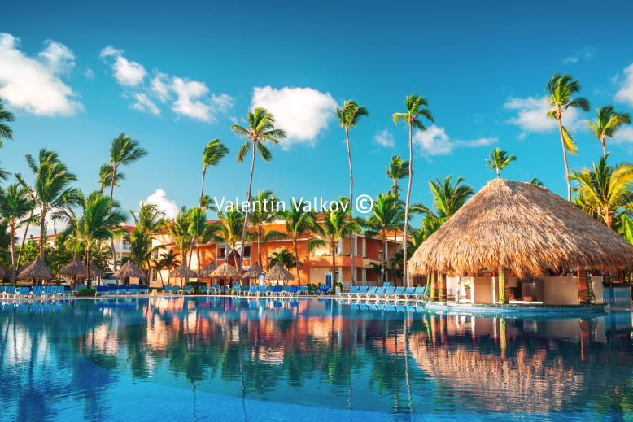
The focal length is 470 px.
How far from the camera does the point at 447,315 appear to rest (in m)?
17.8

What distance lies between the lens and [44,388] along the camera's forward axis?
570 centimetres

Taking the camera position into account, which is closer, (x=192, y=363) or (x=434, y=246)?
(x=192, y=363)

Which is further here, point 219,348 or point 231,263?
point 231,263

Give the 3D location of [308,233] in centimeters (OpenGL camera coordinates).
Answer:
(-67, -180, -3719)

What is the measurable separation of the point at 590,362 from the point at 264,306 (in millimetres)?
17011

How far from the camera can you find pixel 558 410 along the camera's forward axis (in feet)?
16.3

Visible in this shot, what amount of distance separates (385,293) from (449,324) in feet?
36.6

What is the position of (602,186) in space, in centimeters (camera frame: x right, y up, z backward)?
(1383, 119, -2355)

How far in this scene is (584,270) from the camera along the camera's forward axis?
19492mm

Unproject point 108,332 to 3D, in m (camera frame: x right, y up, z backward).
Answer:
(-5.03, -2.95, -11.16)

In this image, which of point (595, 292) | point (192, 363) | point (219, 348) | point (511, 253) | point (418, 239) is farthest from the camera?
point (418, 239)

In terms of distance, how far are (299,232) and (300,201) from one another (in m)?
2.47

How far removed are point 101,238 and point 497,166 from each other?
27.3 metres

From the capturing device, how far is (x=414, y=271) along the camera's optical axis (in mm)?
20322

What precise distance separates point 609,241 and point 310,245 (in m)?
20.3

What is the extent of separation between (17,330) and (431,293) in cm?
1751

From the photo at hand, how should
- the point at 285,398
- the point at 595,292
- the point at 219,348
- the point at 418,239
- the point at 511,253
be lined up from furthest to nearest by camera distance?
the point at 418,239
the point at 595,292
the point at 511,253
the point at 219,348
the point at 285,398

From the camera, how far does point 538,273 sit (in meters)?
17.3

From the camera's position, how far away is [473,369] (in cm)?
709

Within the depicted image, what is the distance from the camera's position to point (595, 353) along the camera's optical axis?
8.59 metres

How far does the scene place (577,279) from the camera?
20.4m

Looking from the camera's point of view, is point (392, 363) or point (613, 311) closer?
point (392, 363)
